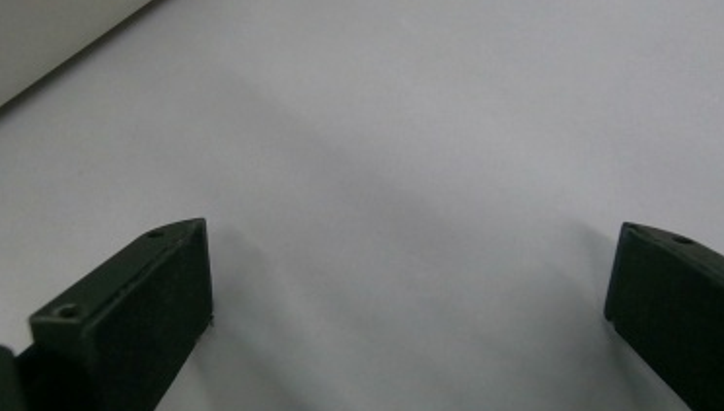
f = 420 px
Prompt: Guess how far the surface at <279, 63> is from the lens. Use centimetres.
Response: Approx. 13.4 centimetres

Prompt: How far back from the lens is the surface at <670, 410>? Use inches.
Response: Approx. 3.1 inches

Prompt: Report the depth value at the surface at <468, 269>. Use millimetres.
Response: Approx. 90 millimetres

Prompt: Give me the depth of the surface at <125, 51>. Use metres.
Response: Approx. 0.136 metres

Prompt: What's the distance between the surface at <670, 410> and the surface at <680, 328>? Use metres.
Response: Approx. 0.021 metres

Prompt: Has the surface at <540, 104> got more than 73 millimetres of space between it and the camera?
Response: Yes

